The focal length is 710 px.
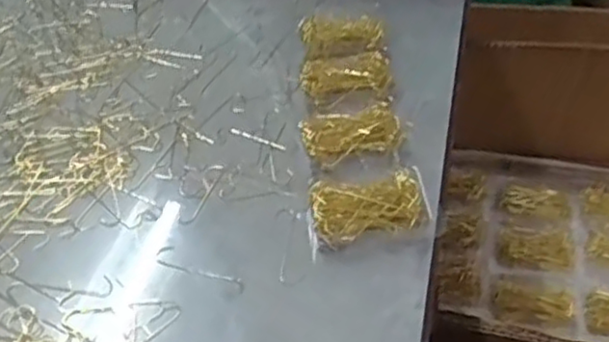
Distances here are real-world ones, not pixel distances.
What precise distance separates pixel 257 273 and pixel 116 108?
0.695 ft

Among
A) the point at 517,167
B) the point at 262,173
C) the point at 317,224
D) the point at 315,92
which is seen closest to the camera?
the point at 317,224

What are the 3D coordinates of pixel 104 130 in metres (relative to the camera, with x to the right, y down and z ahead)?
(-0.155, -0.031, 0.548)

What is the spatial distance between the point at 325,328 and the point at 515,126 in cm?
55.8

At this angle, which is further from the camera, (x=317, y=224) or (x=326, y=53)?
(x=326, y=53)

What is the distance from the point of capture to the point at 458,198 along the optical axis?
0.793 m

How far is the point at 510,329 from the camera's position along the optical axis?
1.645 ft

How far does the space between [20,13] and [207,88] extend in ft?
0.746

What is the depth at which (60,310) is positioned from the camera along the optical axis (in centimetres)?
42.5

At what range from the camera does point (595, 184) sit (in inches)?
30.92

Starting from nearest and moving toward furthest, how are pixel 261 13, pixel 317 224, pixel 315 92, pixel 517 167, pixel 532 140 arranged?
pixel 317 224
pixel 315 92
pixel 261 13
pixel 517 167
pixel 532 140

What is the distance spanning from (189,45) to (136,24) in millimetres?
68

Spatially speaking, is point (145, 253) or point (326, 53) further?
point (326, 53)

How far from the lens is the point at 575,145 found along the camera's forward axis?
855mm

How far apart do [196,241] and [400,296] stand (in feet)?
0.450

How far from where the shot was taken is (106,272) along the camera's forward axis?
0.447 metres

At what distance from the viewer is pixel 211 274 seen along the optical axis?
44.6cm

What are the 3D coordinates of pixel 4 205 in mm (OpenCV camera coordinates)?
(-209, 24, 491)

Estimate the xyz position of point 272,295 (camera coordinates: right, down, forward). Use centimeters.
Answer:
(-2.0, 7.6, 43.1)

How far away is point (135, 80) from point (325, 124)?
0.182 metres

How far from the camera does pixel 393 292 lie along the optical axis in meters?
0.431

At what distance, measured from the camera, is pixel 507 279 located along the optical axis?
0.694 metres

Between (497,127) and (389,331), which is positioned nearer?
(389,331)
